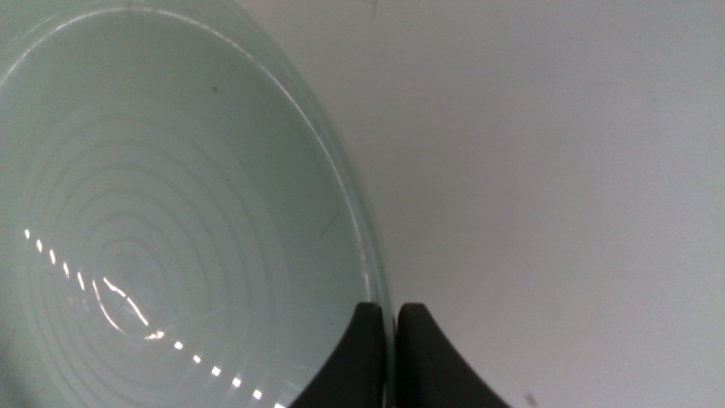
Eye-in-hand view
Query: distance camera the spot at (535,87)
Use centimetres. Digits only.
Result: 17
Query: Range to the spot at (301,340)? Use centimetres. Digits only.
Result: 19
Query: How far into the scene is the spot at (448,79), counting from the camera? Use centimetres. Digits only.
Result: 18
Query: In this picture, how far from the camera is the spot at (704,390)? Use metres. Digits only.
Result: 0.17
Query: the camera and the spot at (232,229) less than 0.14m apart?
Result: no
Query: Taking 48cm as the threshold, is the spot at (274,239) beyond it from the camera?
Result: no
